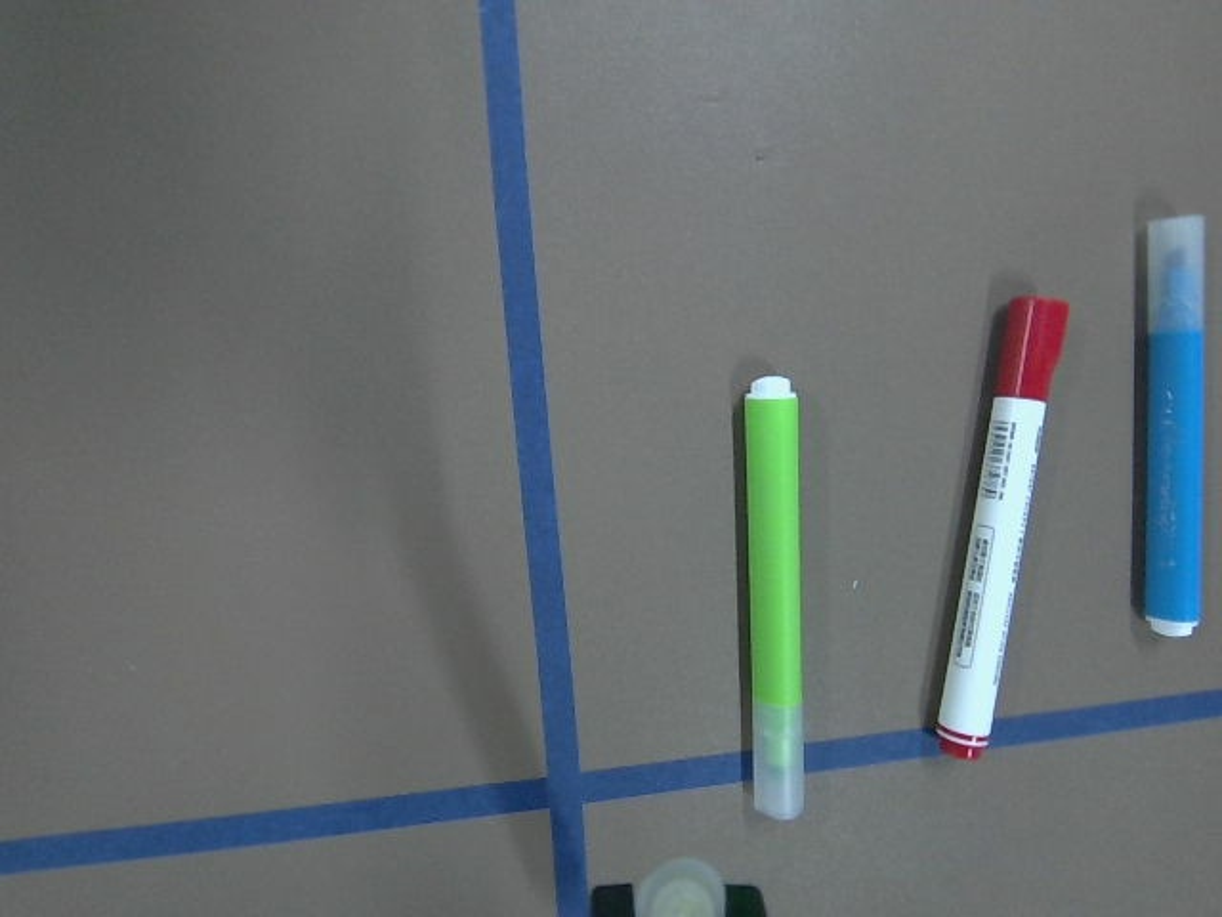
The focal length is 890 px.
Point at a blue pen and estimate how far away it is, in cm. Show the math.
Location: (1173, 239)
Opposite edges: (1174, 635), (1177, 218)
Apparent size = √((1177 − 1174)² + (635 − 218)²) = 417 px
True size ≈ 13.2 cm
Distance from the camera = focal length × true size ÷ apparent size = 890 × 13.2 ÷ 417 = 28.2 cm
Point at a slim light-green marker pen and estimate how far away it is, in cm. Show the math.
Location: (770, 409)
Opposite edges: (771, 377), (779, 818)
Apparent size = √((779 − 771)² + (818 − 377)²) = 441 px
True size ≈ 13.5 cm
Distance from the camera = focal length × true size ÷ apparent size = 890 × 13.5 ÷ 441 = 27.2 cm
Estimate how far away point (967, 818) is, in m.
0.29
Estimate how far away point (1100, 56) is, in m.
0.28
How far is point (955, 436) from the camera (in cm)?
28.1
